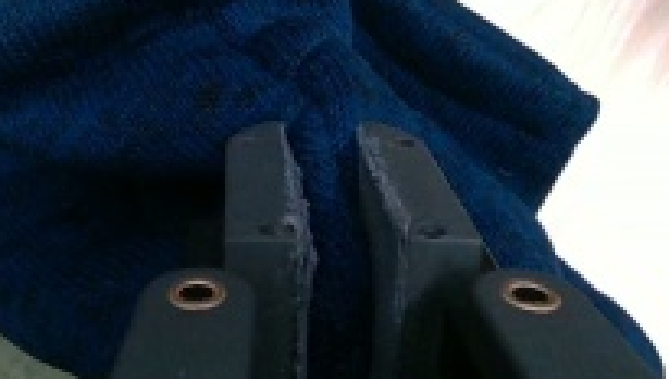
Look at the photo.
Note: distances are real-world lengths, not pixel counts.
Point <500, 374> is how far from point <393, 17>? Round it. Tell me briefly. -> Just about 5 inches.
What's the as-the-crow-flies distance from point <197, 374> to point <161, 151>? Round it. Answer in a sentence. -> The distance is about 3 inches.
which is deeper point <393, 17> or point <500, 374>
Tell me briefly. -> Farther: point <393, 17>
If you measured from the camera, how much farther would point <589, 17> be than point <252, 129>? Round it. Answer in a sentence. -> It's 15 inches deeper.
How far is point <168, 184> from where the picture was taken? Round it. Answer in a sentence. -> I'd estimate 6 inches.
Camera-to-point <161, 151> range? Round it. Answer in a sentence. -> It's about 5 inches away.
